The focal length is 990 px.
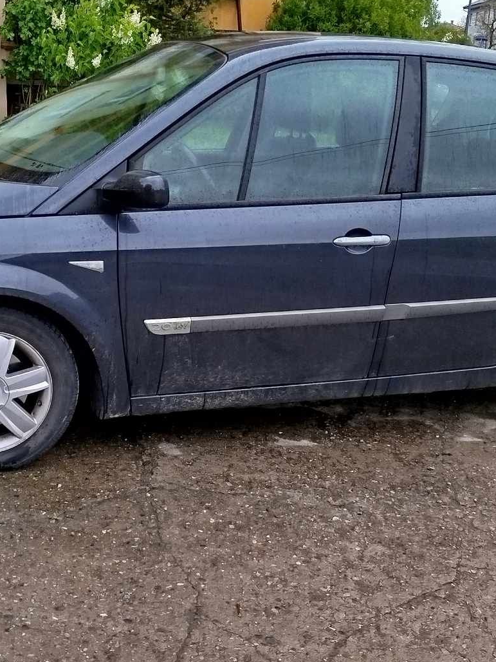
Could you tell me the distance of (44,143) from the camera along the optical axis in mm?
4258

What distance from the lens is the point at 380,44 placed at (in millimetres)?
4307

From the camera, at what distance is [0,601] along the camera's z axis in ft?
10.00

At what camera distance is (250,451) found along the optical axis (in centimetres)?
426

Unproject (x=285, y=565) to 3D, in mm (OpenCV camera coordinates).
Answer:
(127, 801, 3391)

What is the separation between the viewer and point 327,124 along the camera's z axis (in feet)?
13.7

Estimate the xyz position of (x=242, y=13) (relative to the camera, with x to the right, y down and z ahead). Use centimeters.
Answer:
(-10, -600, 1871)

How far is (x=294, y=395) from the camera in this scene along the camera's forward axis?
423 centimetres

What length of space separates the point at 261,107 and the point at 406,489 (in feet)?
5.46

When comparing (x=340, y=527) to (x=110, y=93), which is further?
(x=110, y=93)

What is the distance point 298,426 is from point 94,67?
5.38 metres

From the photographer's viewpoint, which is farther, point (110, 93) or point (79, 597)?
point (110, 93)

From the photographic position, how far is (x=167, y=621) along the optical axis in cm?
302

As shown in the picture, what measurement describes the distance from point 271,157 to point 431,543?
1647mm

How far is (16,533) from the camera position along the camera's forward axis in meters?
3.45

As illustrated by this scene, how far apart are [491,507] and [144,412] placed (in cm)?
144

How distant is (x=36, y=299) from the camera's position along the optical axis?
3.70m

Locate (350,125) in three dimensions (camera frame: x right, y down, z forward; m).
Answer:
(0.43, -0.87, 4.20)

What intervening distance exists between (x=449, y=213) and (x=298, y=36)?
104 cm

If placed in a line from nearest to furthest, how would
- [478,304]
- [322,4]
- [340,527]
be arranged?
[340,527]
[478,304]
[322,4]

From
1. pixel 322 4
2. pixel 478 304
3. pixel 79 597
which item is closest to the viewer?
pixel 79 597

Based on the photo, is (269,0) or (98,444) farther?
(269,0)

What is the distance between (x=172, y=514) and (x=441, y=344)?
1.47 m
